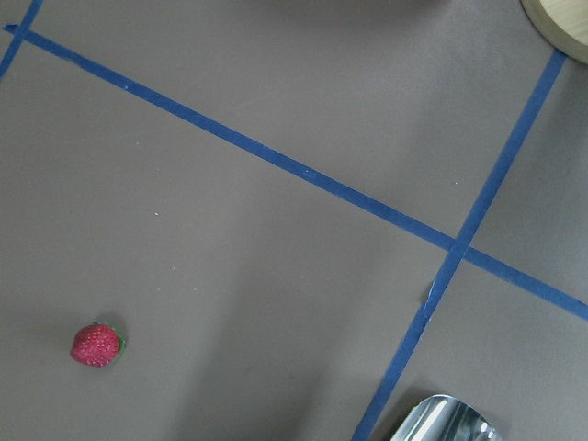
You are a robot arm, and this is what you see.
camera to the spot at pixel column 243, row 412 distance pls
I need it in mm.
That's 312 mm.
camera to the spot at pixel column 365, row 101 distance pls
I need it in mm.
That's 316 mm.
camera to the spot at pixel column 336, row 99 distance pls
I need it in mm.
That's 319 mm.
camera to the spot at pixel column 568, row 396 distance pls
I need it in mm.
That's 284 mm.
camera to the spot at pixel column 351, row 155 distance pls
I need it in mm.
That's 314 mm.
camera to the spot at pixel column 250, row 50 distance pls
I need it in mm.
That's 331 mm.
